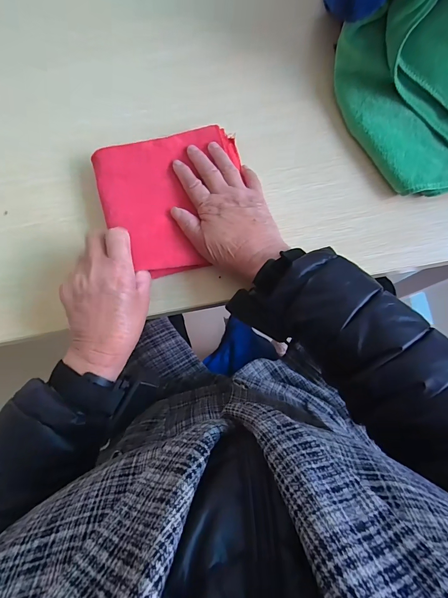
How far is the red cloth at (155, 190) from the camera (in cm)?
37.8
